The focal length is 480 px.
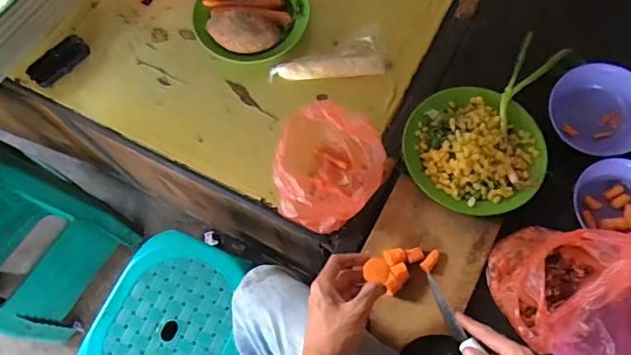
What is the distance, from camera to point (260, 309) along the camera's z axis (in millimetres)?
646

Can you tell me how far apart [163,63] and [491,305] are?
2.260ft

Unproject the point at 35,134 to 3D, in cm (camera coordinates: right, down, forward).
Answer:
(-74.8, -11.6, 128.5)

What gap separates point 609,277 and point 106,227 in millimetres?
1181

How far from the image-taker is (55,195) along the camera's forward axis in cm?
111.3

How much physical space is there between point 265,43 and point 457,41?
0.339 meters

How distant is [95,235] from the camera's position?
1.296m

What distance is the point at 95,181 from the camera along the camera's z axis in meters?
1.607

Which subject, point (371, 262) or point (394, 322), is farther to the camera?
point (394, 322)

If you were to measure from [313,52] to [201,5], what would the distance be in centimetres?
22.6

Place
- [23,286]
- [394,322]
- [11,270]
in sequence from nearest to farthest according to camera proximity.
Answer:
[394,322], [23,286], [11,270]

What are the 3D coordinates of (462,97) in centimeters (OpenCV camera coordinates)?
(24.1, -13.0, 78.5)

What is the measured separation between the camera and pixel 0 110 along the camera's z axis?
1.188 metres

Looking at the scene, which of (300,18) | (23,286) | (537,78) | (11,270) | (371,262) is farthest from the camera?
(11,270)

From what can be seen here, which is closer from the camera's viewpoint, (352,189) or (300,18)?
(352,189)

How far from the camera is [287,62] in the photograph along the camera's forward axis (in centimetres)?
85.4

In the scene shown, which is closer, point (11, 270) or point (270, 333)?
point (270, 333)

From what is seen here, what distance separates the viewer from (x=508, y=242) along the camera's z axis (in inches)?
27.28

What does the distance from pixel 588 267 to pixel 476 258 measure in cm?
15.3

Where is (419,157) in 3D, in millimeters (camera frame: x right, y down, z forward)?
(161, -31, 745)

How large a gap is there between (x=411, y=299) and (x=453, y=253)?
0.090 meters

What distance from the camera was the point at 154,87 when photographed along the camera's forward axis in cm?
86.7

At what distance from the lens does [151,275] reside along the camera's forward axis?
2.738 feet
